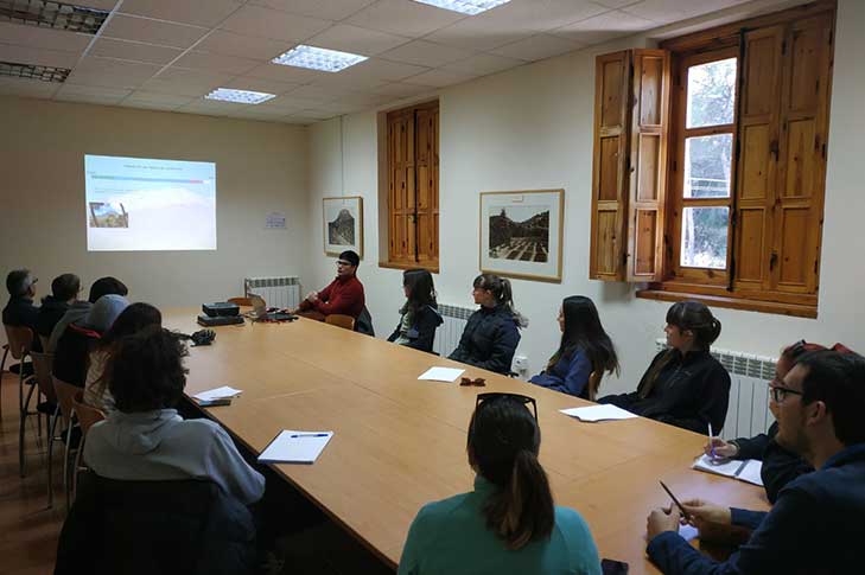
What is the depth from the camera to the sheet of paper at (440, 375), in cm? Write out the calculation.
Edges: (417, 378), (464, 371)
True size parallel to the image plane ≈ 25.5 cm
Size in pixels = √((464 − 417)² + (378 − 371)²) = 48 px
Focal length ≈ 600 px
Depth = focal length × true size / size in pixels = 600 × 25.5 / 48 = 318.8 cm
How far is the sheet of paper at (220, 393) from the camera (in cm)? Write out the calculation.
Edges: (192, 396), (241, 391)
True size parallel to the image plane ≈ 23.6 cm
Size in pixels = √((241 − 192)² + (396 − 391)²) = 49 px
Depth = focal length × true size / size in pixels = 600 × 23.6 / 49 = 289.0 cm
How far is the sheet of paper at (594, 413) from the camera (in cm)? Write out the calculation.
Edges: (560, 411), (638, 416)
True size parallel to the image plane ≈ 33.4 cm
Size in pixels = √((638 − 560)² + (416 − 411)²) = 78 px
Depth = focal length × true size / size in pixels = 600 × 33.4 / 78 = 256.9 cm
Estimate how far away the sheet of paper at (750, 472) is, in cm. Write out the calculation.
Edges: (751, 459), (751, 484)
True size parallel to the image plane ≈ 7.9 cm
Size in pixels = 484 − 459 = 25 px
Depth = focal length × true size / size in pixels = 600 × 7.9 / 25 = 189.6 cm
